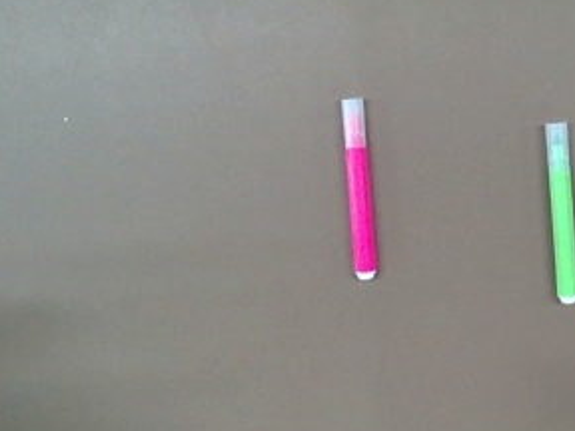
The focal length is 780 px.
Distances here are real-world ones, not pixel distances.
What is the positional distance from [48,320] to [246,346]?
15.9cm

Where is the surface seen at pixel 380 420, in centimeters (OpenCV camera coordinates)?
(7.3, 16.0, 59.5)

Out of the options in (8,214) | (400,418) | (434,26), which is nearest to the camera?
(434,26)

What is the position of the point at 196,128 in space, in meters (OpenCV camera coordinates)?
(-0.065, -0.064, 0.596)

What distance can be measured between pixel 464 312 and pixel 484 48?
0.639ft

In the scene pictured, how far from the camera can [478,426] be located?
0.579 m

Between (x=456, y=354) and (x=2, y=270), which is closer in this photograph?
(x=456, y=354)

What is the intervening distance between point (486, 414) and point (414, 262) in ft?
0.430

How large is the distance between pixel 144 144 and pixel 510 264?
288 millimetres

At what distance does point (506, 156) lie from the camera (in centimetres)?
54.7

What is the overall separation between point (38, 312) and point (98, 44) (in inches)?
8.42

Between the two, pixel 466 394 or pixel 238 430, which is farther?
pixel 238 430

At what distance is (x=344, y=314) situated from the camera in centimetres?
59.0

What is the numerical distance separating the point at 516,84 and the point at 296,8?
0.549 feet

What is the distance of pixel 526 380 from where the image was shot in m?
0.565

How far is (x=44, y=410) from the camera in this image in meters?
0.655

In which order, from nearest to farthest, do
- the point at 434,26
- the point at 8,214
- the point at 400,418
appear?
1. the point at 434,26
2. the point at 400,418
3. the point at 8,214

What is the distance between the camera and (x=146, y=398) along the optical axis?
25.00 inches

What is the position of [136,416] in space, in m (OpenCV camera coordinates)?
(-0.117, 0.160, 0.639)

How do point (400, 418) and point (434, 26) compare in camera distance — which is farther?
point (400, 418)

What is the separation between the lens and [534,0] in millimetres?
528

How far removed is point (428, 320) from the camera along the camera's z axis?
57.6 cm

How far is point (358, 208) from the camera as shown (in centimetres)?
57.3
